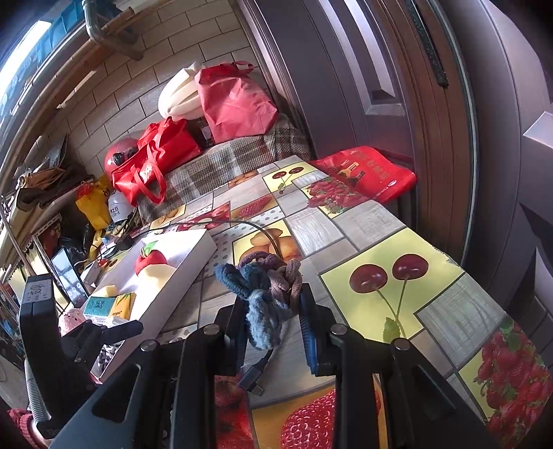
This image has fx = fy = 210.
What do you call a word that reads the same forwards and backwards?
A palindrome

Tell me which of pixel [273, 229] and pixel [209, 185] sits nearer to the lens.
pixel [273, 229]

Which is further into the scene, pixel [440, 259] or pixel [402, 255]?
pixel [402, 255]

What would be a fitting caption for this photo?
A black gripper holds a bit of soft fabric above a cluttered table with bags at the far end.

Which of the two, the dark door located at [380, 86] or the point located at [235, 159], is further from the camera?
the point located at [235, 159]

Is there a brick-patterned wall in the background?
Yes, a wall with a brick pattern is visible behind the table.

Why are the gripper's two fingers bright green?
They aren't green; the gripper's fingers are black.

